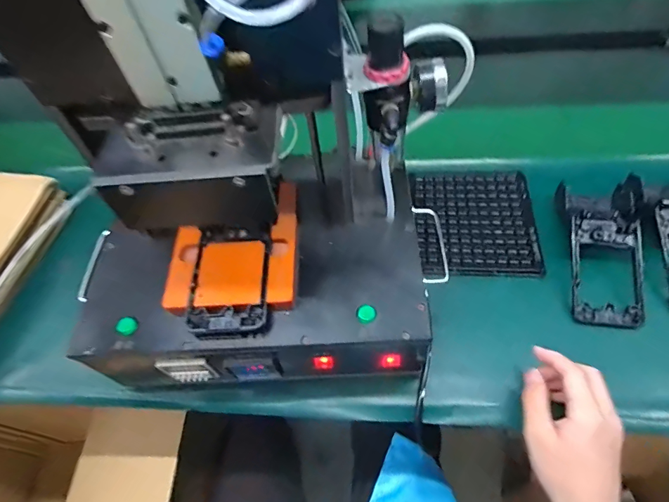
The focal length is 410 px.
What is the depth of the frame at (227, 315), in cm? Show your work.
Opposite edges: (230, 228), (230, 337)
Real size ~ 10.1 cm
Size in pixels = 337 - 228 = 109 px
Depth = focal length * real size / size in pixels = 410 * 10.1 / 109 = 38.0 cm
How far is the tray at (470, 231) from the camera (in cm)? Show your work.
Opposite edges: (414, 222), (535, 222)
Real size ~ 15.7 cm
Size in pixels = 535 - 414 = 121 px
Depth = focal length * real size / size in pixels = 410 * 15.7 / 121 = 53.2 cm
